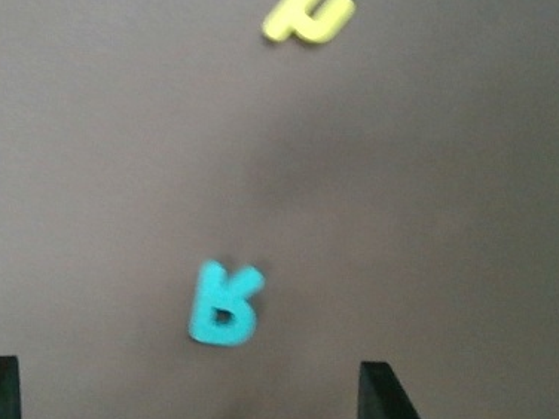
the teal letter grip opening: 0.025 metres.
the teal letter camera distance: 0.240 metres.
